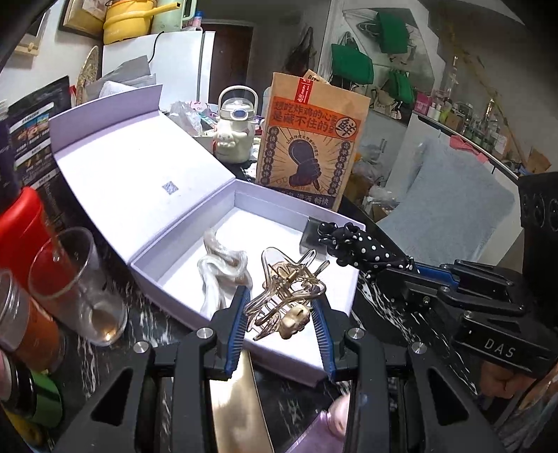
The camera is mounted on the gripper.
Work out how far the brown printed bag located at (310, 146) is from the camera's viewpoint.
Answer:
313 mm
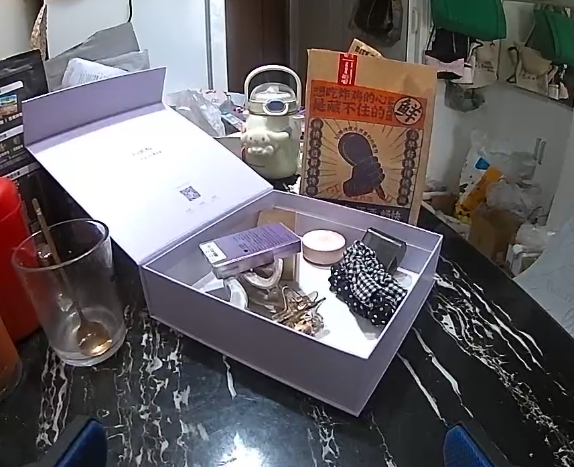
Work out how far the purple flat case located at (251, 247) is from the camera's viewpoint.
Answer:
388 mm
